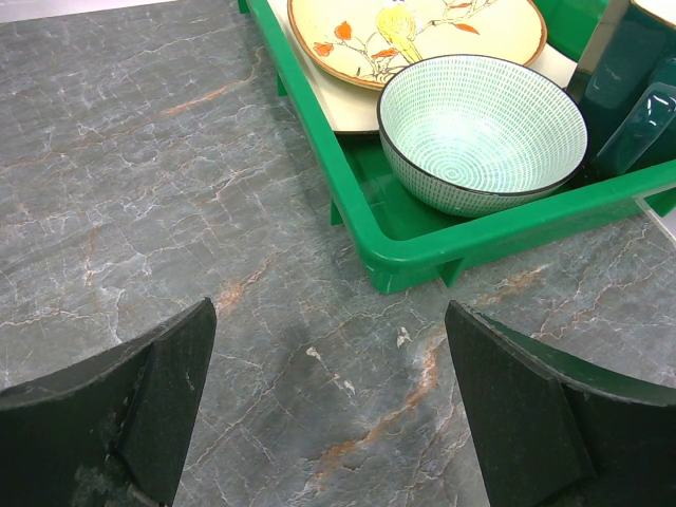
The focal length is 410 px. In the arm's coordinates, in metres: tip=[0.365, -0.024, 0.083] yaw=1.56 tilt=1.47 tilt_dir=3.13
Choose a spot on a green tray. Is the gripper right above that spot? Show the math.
Green tray: pixel (409, 245)
Spot straight below the gripper: (331, 375)
Gap right in the picture ≈ 0.034 m
Gap up in the picture ≈ 0.034 m
Picture right, in the arm's axes = (cos(yaw), sin(yaw)) = (cos(1.56), sin(1.56)) = (0.011, 1.000)
Picture up, in the arm's axes = (-sin(yaw), cos(yaw)) = (-1.000, 0.011)
Move = gap right · picture right + gap up · picture up = 0.034 · (0.011, 1.000) + 0.034 · (-1.000, 0.011) = (-0.034, 0.034) m
Target = tip + move = (0.365, -0.024) + (-0.034, 0.034) = (0.331, 0.010) m
Length of the move = √((-0.034)² + 0.034²) = 0.048 m
Lined up (within 0.02 m)? 0.048 ≥ 0.02, so no
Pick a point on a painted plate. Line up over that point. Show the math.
Painted plate: pixel (362, 41)
Spot straight below the gripper: (331, 375)
Gap right in the picture ≈ 0.024 m
Gap up in the picture ≈ 0.252 m
Picture right, in the arm's axes = (cos(yaw), sin(yaw)) = (cos(1.56), sin(1.56)) = (0.011, 1.000)
Picture up, in the arm's axes = (-sin(yaw), cos(yaw)) = (-1.000, 0.011)
Move = gap right · picture right + gap up · picture up = 0.024 · (0.011, 1.000) + 0.252 · (-1.000, 0.011) = (-0.252, 0.027) m
Target = tip + move = (0.365, -0.024) + (-0.252, 0.027) = (0.113, 0.003) m
Length of the move = √((-0.252)² + 0.027²) = 0.253 m
Lined up already (within 0.02 m)? 0.253 ≥ 0.02, so no
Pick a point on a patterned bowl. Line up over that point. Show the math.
Patterned bowl: pixel (482, 136)
Spot straight below the gripper: (331, 375)
Gap right in the picture ≈ 0.095 m
Gap up in the picture ≈ 0.139 m
Picture right, in the arm's axes = (cos(yaw), sin(yaw)) = (cos(1.56), sin(1.56)) = (0.011, 1.000)
Picture up, in the arm's axes = (-sin(yaw), cos(yaw)) = (-1.000, 0.011)
Move = gap right · picture right + gap up · picture up = 0.095 · (0.011, 1.000) + 0.139 · (-1.000, 0.011) = (-0.138, 0.097) m
Target = tip + move = (0.365, -0.024) + (-0.138, 0.097) = (0.227, 0.073) m
Length of the move = √((-0.138)² + 0.097²) = 0.169 m
Lined up already (within 0.02 m)? 0.169 ≥ 0.02, so no
